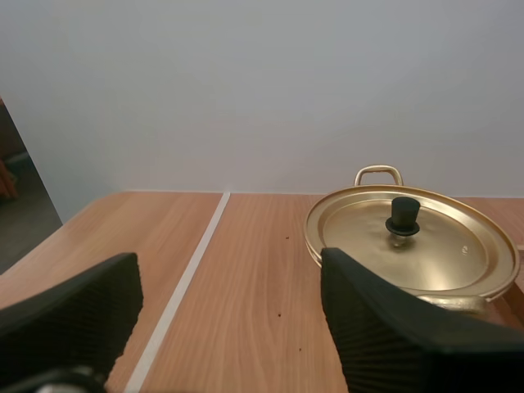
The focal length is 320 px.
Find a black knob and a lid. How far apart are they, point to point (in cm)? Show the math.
Black knob: at (401, 224), depth ≈ 27.1 cm
Lid: at (428, 243), depth ≈ 26.3 cm
Difference across the image ≈ 2.4 cm
Depth difference = 27.1 - 26.3 = 0.8 cm
Straight-line distance = sqrt(difference across the image^2 + depth difference^2) = sqrt(2.4^2 + 0.8^2) = 2.5 cm
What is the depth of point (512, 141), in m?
0.428
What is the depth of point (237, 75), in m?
0.439
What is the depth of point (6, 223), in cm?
153.4
